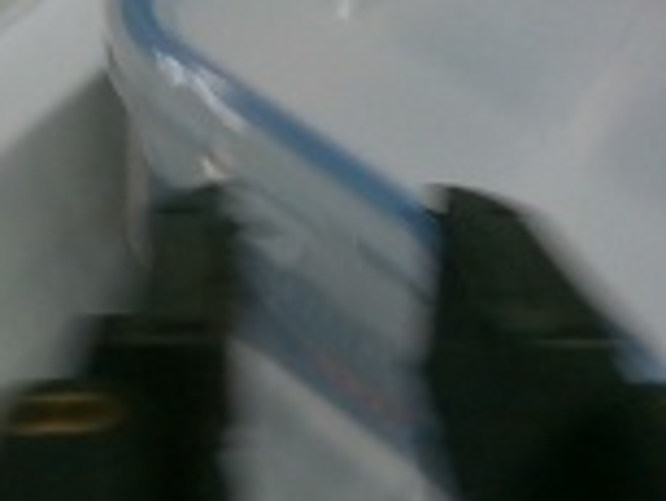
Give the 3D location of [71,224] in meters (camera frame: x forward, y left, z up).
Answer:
(0.189, 0.053, 0.005)

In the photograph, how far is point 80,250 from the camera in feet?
0.61

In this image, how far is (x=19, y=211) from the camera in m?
0.19

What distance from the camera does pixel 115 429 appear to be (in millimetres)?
69

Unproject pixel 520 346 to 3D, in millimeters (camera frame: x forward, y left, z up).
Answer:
(81, -15, -8)

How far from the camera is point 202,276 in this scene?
0.287 ft

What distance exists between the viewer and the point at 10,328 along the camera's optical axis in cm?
17.4

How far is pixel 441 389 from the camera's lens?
0.10 metres

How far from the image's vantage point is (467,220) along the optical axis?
3.89 inches

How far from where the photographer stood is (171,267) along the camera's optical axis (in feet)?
0.29

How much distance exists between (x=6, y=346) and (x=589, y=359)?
4.87 inches

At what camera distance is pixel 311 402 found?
0.586 ft

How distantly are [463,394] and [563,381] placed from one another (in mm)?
14

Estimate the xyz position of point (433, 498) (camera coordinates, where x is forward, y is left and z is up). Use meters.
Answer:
(0.173, -0.018, -0.045)

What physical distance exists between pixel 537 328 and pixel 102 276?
0.12 m
